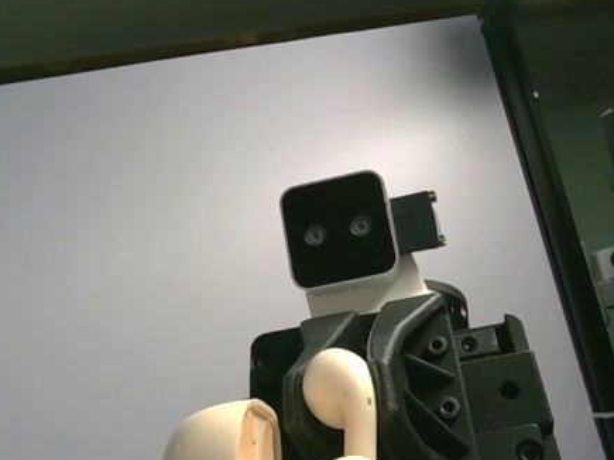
How distant is the surface at (30, 44) from the surface at (421, 103) in inches? No need to be exact. Reply in plain English. -> I get 88 in.
So how far away from us is the surface at (587, 210) in this picture in inches? No need to be exact. Reply in plain English. -> Depth: 103 in.
Need the closer of the surface at (312, 14) and the surface at (302, 158) to the camera. Reply in plain English. -> Looks like the surface at (302, 158).
What's the range from the camera to the surface at (374, 185) in inches? No need to be exact. Reply in plain English. -> That's 10 in.
What's the distance between the surface at (374, 185) and the surface at (312, 14) in inches? No need to be exact. Reply in plain English. -> Close to 107 in.
What's the depth to the surface at (30, 44) in inches? No need to be exact. Reply in plain English. -> I'd say 99 in.
